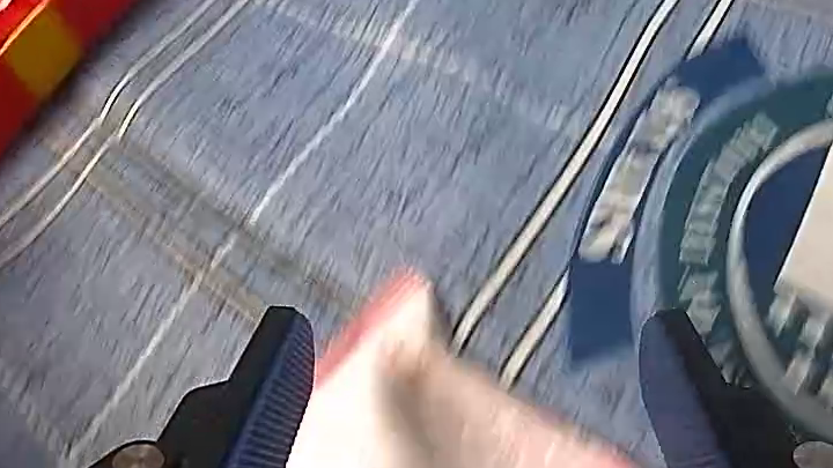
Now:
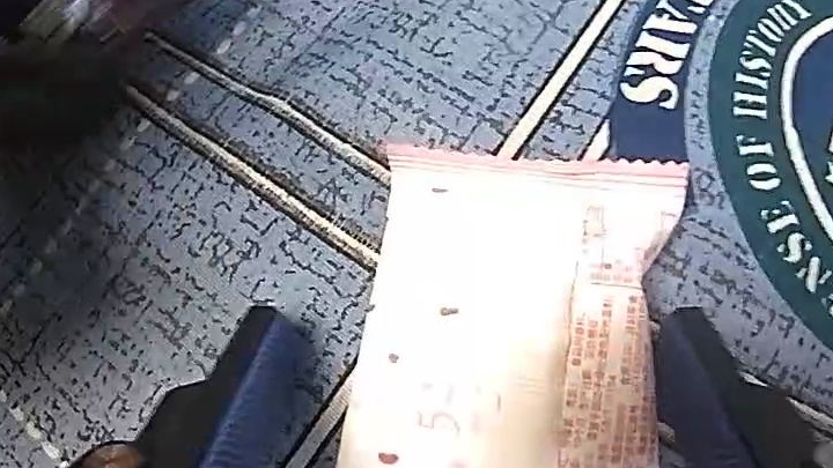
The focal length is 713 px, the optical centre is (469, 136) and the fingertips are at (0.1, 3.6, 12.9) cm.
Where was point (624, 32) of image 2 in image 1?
[587, 188]
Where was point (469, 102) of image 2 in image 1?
[446, 267]
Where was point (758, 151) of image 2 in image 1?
[701, 296]
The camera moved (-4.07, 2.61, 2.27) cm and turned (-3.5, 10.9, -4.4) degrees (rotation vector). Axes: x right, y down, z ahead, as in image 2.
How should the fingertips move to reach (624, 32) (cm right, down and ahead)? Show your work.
In image 1: (587, 188)
Lens distortion: small
Corrected for the turn = (587, 188) rotated by (3.5, -10.9, 4.4) degrees = (448, 147)
Shift in x = 448 - 624 = -176 px
Pixels from centre = 448 - 469 = -21 px
Depth = (focal length * move right - pixels from centre * move ahead) / shift = (713 * (-4.07) - (-21) * 2.27) / (-176) = (-2901.91 - (-47.67)) / (-176) = -2854.24 / (-176) = 16.2 cm
Right of the camera = (x - centre x) * depth / focal length = (624 - 469) * 16.2 / 713 = 3.5 cm
Down from the camera = (y - centre y) * depth / focal length = (32 - 136) * 16.2 / 713 = -2.4 cm
From the fingertips = (right, down, depth) - fingertips = (3.5, -2.4, 16.2) - (0.1, 3.6, 12.9) = (3.4, -6.0, 3.3) cm
If I closed now, would that point be between the fingertips? no
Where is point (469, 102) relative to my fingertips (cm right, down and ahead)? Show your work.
In image 1: (446, 267)
Lens distortion: small
Corrected for the turn = (446, 267) rotated by (3.5, -10.9, 4.4) degrees = (300, 218)
Shift in x = 300 - 469 = -169 px
Pixels from centre = 300 - 469 = -169 px
Depth = (focal length * move right - pixels from centre * move ahead) / shift = (713 * (-4.07) - (-169) * 2.27) / (-169) = (-2901.91 - (-383.63)) / (-169) = -2518.28 / (-169) = 14.9 cm
Right of the camera = (x - centre x) * depth / focal length = (469 - 469) * 14.9 / 713 = 0.0 cm
Down from the camera = (y - centre y) * depth / focal length = (102 - 136) * 14.9 / 713 = -0.7 cm
From the fingertips = (right, down, depth) - fingertips = (0.0, -0.7, 14.9) - (0.1, 3.6, 12.9) = (-0.1, -4.3, 2.0) cm
If I closed now, would that point be between the fingertips? no
